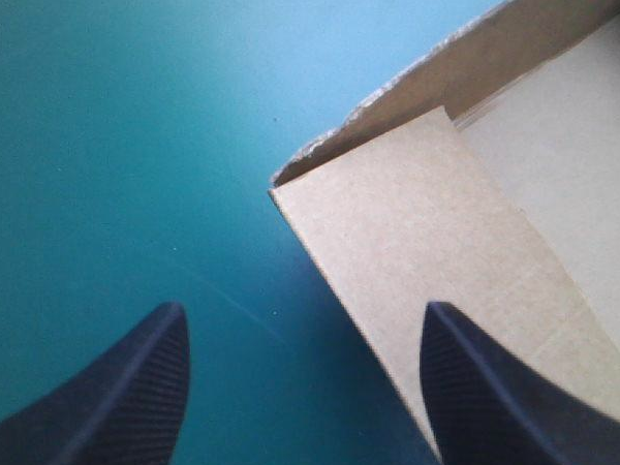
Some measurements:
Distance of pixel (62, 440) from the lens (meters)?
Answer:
It's roughly 0.067 meters from the lens.
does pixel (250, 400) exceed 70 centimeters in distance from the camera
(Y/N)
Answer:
N
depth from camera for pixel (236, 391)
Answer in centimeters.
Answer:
30.4 centimeters.
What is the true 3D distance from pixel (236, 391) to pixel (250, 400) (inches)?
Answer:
Close to 0.4 inches.
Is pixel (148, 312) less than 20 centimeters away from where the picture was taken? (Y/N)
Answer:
N
